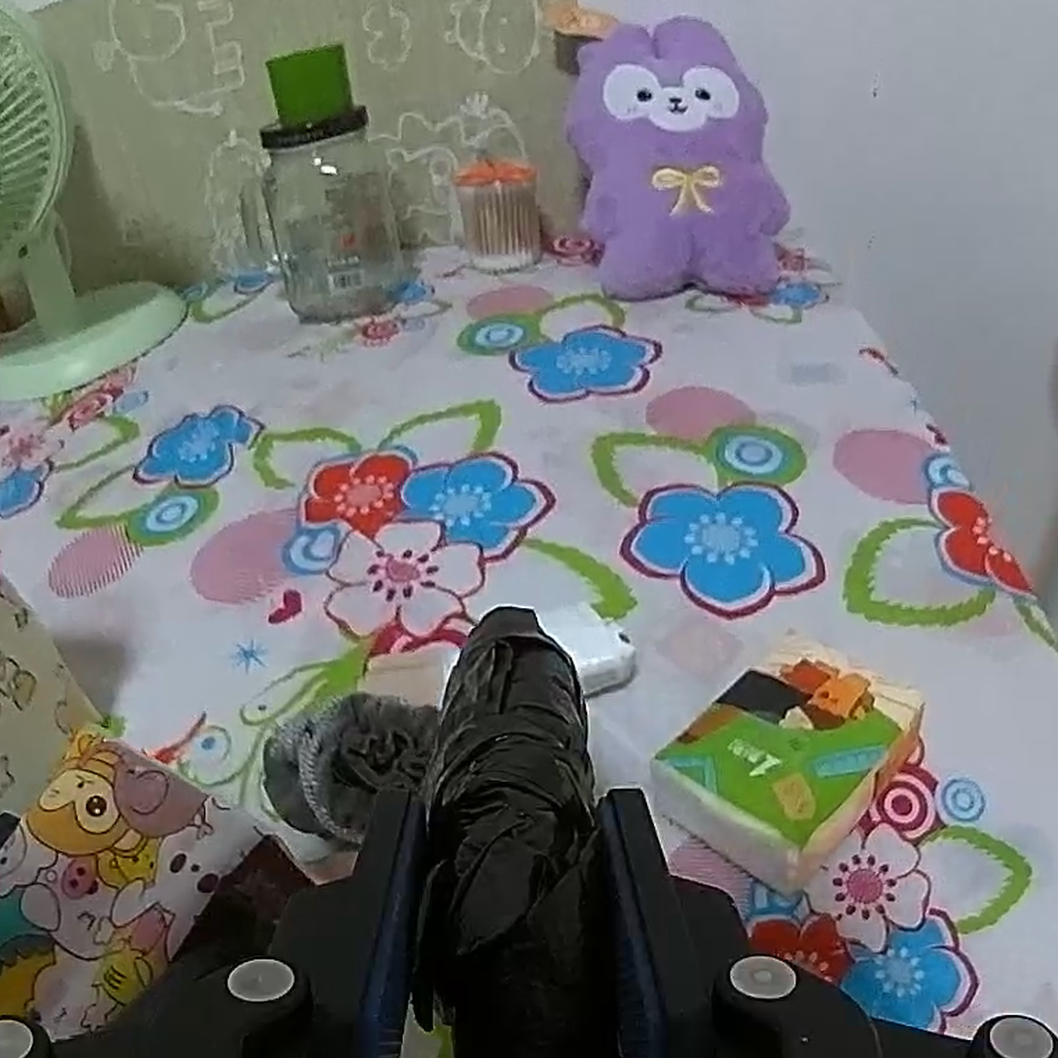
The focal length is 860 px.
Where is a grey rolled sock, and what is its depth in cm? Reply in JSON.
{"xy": [347, 758], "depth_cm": 20.7}
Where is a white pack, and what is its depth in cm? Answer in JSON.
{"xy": [603, 657], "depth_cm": 27.3}
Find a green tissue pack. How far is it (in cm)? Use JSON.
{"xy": [792, 772], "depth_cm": 22.2}
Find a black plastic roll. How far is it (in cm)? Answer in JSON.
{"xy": [513, 828], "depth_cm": 10.8}
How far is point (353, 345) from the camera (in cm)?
52.6
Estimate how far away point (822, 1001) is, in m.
0.07
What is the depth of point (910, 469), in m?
0.36
